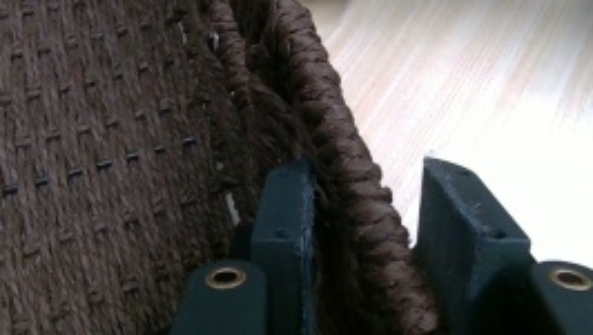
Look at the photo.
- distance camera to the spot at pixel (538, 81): 10.2 inches.
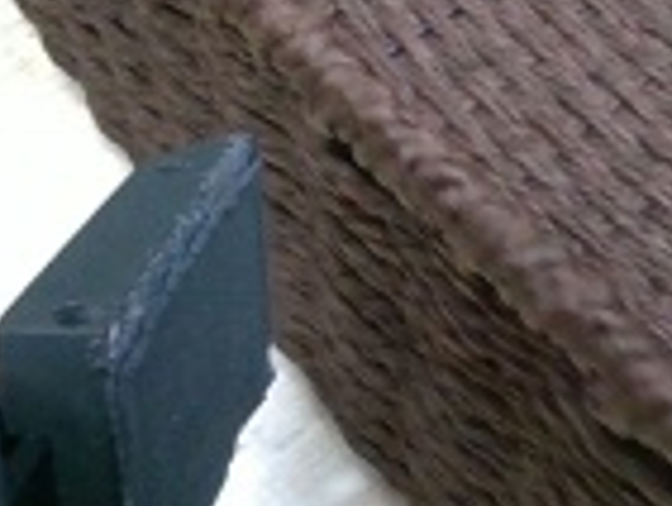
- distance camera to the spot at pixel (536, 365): 4.9 inches.
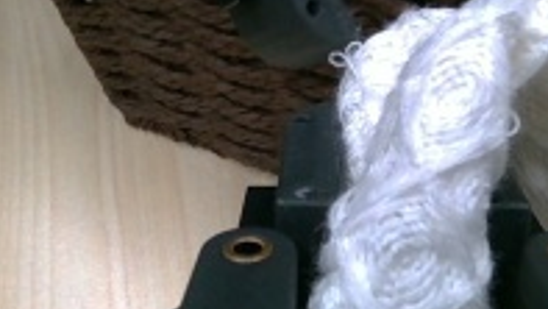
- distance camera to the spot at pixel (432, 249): 2.5 inches.
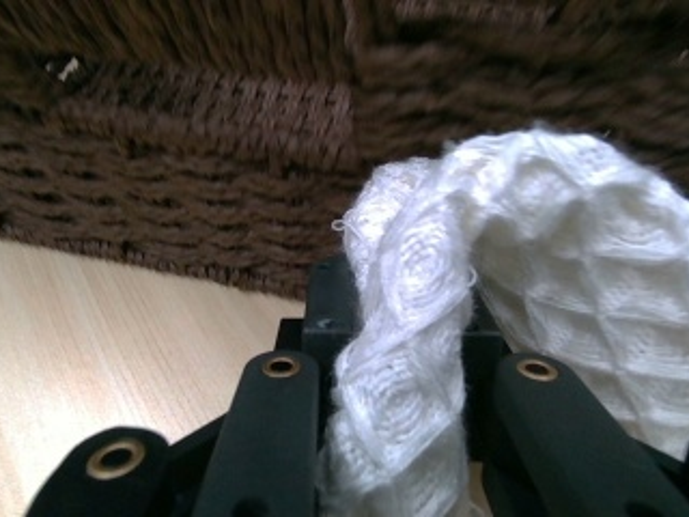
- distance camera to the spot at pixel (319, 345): 3.1 inches.
